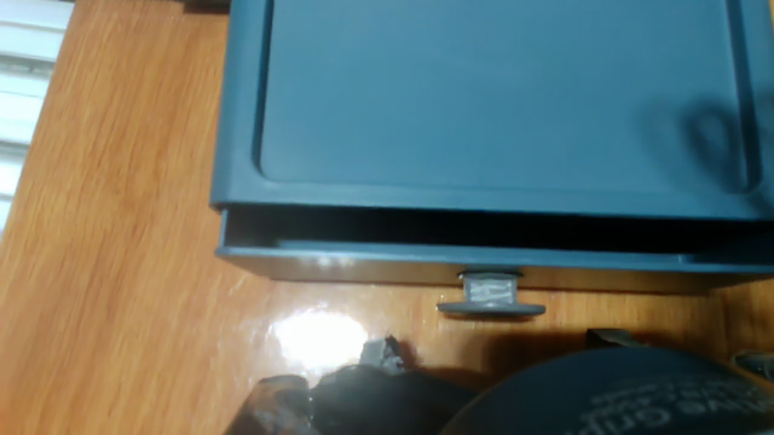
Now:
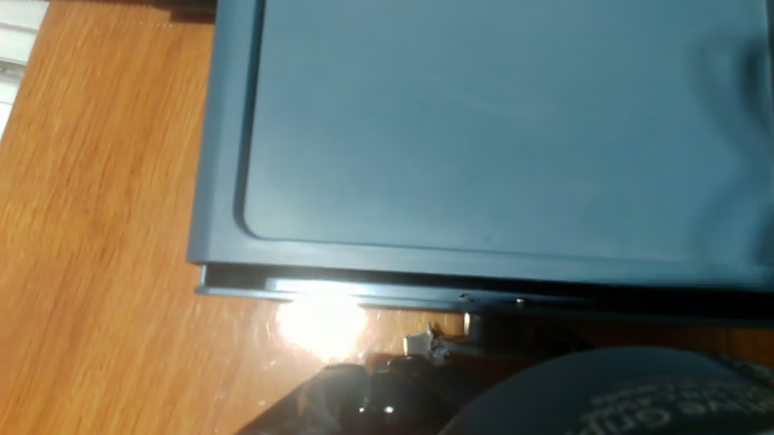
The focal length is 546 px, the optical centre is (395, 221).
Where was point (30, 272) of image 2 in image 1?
[67, 250]
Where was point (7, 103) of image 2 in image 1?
[39, 97]
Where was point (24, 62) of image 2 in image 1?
[54, 59]
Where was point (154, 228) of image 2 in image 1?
[181, 204]
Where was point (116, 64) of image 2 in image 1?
[140, 56]
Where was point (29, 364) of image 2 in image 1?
[69, 335]
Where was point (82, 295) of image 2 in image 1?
[117, 269]
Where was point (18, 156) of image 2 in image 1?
[51, 144]
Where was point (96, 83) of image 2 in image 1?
[121, 75]
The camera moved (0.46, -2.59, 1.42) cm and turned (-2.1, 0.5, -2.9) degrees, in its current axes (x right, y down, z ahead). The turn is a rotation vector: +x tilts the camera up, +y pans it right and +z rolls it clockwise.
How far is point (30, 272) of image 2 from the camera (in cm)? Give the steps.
In image 1: (67, 250)
Lens distortion: small
Without the rotation = (67, 250) rotated by (2.1, -0.5, 2.9) degrees = (60, 213)
Parallax in y = 213 - 272 = -59 px
Pixels from centre = 213 - 221 = -8 px
Depth = (focal length * move down - pixels from centre * move ahead) / parallax = (546 * (-2.59) - (-8) * 1.42) / (-59) = (-1414.14 - (-11.36)) / (-59) = -1402.78 / (-59) = 23.8 cm
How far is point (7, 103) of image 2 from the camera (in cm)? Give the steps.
In image 1: (39, 97)
Lens distortion: small
Without the rotation = (39, 97) rotated by (2.1, -0.5, 2.9) degrees = (36, 57)
Parallax in y = 57 - 103 = -46 px
Pixels from centre = 57 - 221 = -164 px
Depth = (focal length * move down - pixels from centre * move ahead) / parallax = (546 * (-2.59) - (-164) * 1.42) / (-46) = (-1414.14 - (-232.88)) / (-46) = -1181.26 / (-46) = 25.7 cm
